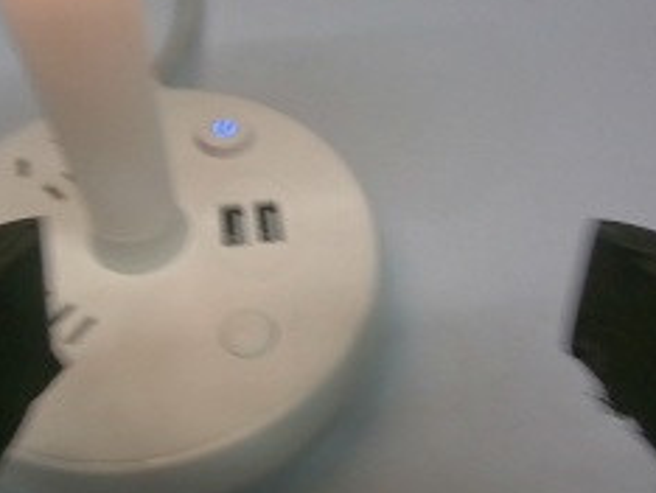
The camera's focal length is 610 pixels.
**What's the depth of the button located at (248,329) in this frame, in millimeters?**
About 133 millimeters.

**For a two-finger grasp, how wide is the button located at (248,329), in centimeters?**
It's about 1.2 centimeters across.

